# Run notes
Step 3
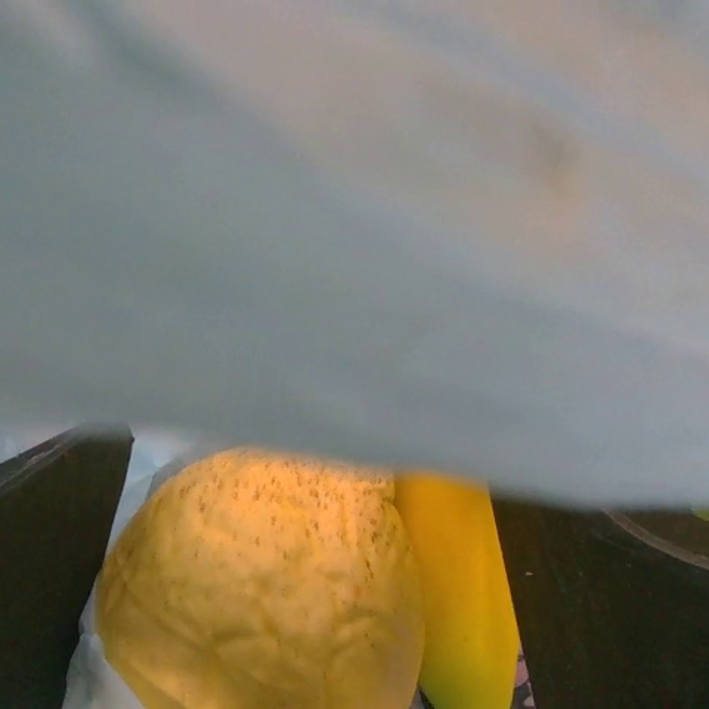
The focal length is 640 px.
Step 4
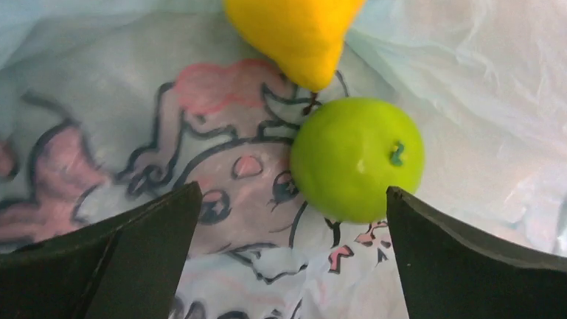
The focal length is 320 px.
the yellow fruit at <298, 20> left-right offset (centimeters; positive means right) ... +0.3
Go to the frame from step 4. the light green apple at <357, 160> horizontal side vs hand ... right
